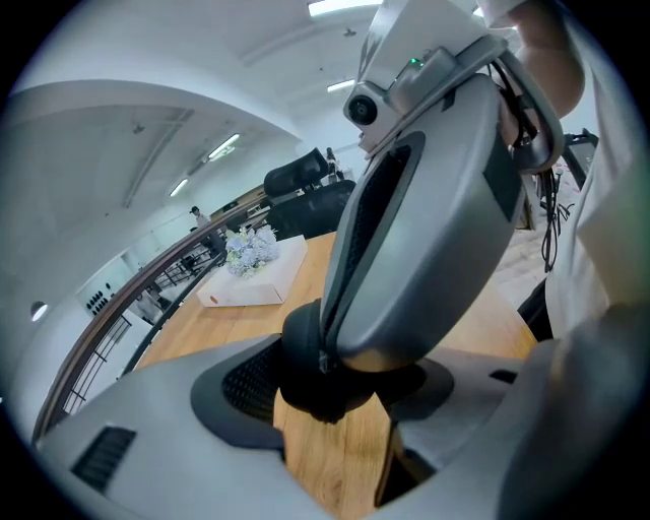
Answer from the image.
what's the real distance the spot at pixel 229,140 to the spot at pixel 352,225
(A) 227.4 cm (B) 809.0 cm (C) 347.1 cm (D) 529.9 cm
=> D
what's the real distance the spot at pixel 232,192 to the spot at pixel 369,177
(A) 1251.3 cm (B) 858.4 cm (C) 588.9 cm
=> C
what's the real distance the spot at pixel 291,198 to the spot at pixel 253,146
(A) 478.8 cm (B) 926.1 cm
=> A
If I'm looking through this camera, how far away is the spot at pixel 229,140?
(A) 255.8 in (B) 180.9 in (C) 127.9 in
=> C
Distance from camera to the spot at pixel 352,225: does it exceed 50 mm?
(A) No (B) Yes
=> B
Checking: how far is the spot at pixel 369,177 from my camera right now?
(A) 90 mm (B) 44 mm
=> A
